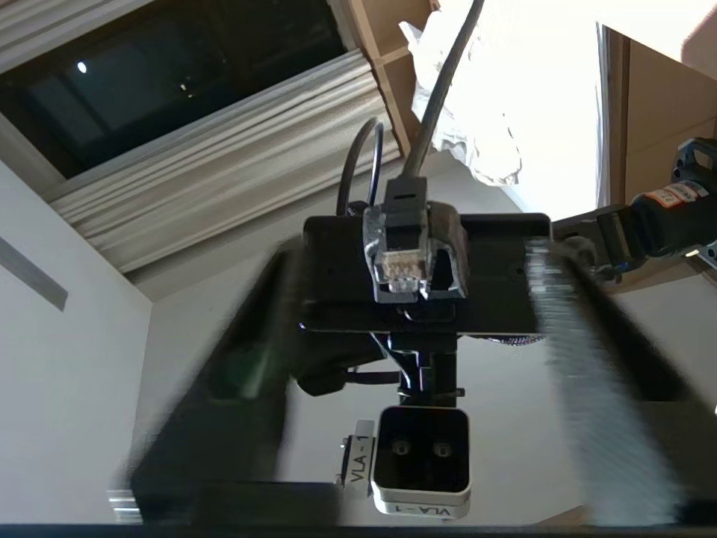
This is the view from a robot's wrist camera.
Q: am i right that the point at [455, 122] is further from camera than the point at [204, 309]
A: no
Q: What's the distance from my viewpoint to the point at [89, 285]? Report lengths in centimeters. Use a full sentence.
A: The image puts the point at [89, 285] at a depth of 250 centimeters.
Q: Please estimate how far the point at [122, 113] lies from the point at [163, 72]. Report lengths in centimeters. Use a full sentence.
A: Measured point to point, the point at [122, 113] and the point at [163, 72] are 31 centimeters apart.
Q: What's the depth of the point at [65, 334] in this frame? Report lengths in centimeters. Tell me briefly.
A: The point at [65, 334] sits 221 centimeters from the camera.
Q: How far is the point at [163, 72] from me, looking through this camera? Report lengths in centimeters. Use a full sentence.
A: The camera sees the point at [163, 72] at a depth of 245 centimeters.
